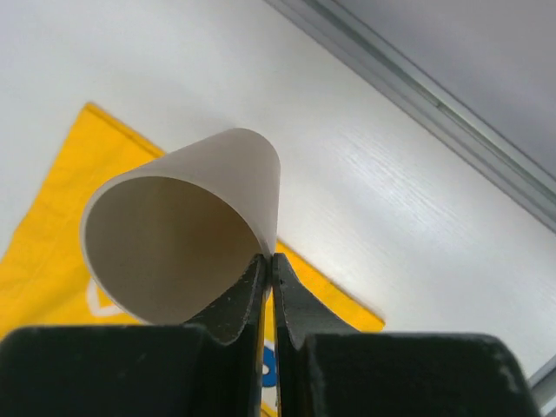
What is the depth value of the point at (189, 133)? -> ~13.4 in
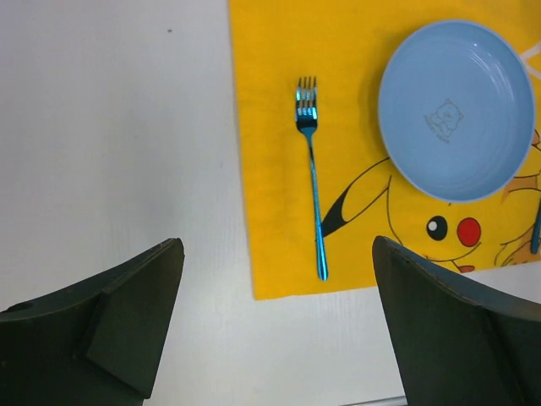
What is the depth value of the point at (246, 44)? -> ~13.3 in
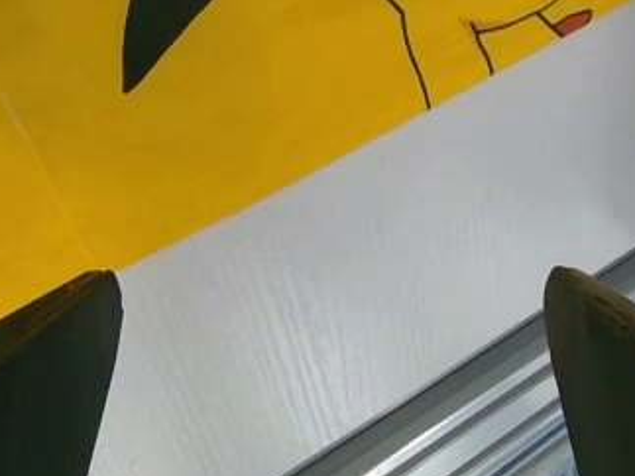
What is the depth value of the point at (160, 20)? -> ~8.9 in
